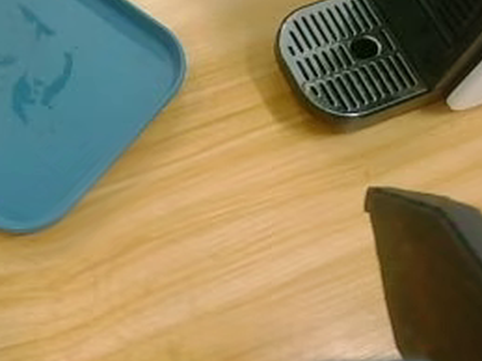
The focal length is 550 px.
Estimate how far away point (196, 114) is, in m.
0.349
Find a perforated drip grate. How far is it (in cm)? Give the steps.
Position in the image: (341, 56)
Edge pixels: (307, 6), (376, 111)
Span in the image = √((376 - 307)² + (111 - 6)²) = 126 px
Real span ≈ 8.2 cm
Distance from the camera = focal length × real span / span in the image = 550 × 8.2 / 126 = 35.8 cm
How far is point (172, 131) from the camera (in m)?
0.344
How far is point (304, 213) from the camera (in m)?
0.334
